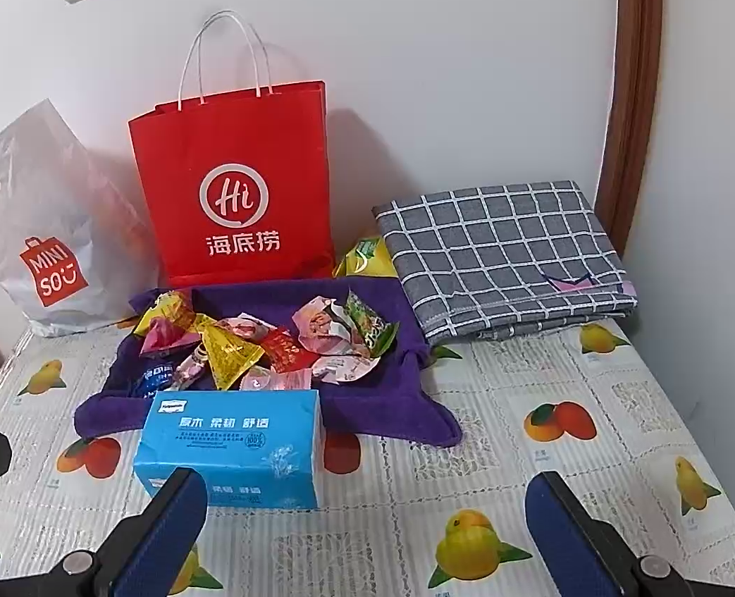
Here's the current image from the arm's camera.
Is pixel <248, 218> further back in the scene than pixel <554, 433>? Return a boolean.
true
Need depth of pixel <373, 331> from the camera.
472 millimeters
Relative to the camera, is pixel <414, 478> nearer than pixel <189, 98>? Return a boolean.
true
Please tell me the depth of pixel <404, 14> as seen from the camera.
508 millimeters
